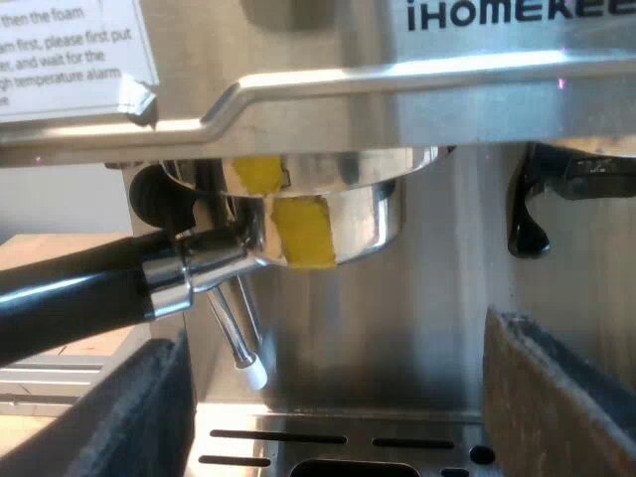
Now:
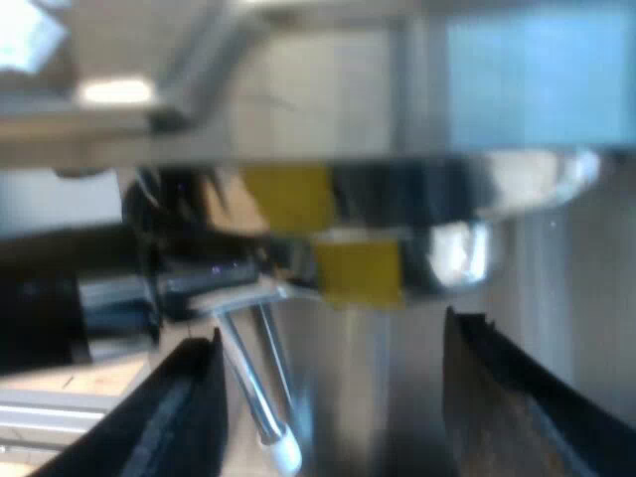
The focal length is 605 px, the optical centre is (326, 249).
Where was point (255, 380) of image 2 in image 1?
[232, 320]
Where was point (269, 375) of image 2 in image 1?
[242, 317]
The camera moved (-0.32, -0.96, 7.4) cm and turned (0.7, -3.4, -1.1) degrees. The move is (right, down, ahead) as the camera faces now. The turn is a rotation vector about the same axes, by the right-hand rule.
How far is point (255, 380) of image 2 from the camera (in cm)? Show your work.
Same point in image 1: (232, 320)
Lens distortion: small
With the camera's turn undone = (232, 320) rotated by (-0.7, 3.4, 1.1) degrees = (267, 325)
Shift in y = 325 - 380 = -55 px
Pixels from centre = 325 - 249 = 76 px
Depth = (focal length * move down - pixels from centre * move ahead) / shift = (605 * (-0.96) - 76 * 7.4) / (-55) = (-580.8 - 562.4) / (-55) = -1143.2 / (-55) = 20.8 cm
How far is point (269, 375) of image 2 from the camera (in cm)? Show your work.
Same point in image 1: (242, 317)
Lens distortion: small
With the camera's turn undone = (242, 317) rotated by (-0.7, 3.4, 1.1) degrees = (277, 323)
Shift in y = 323 - 375 = -52 px
Pixels from centre = 323 - 249 = 74 px
Depth = (focal length * move down - pixels from centre * move ahead) / shift = (605 * (-0.96) - 74 * 7.4) / (-52) = (-580.8 - 547.6) / (-52) = -1128.4 / (-52) = 21.7 cm
